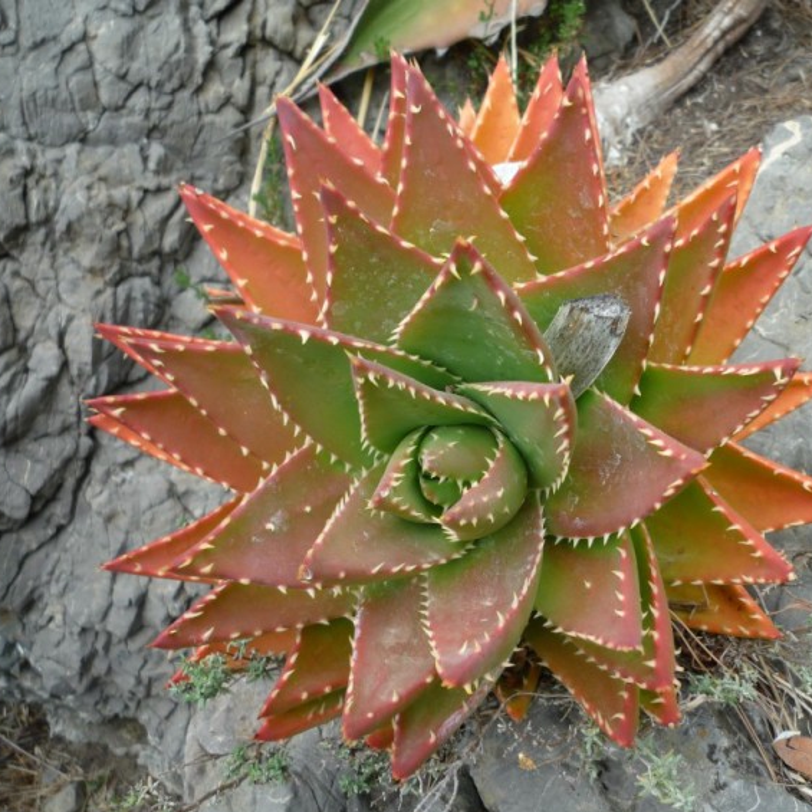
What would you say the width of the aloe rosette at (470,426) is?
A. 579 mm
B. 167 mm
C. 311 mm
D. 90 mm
C
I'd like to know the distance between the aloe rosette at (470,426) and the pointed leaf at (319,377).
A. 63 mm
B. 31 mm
A
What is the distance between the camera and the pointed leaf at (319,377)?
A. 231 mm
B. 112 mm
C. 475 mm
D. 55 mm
C
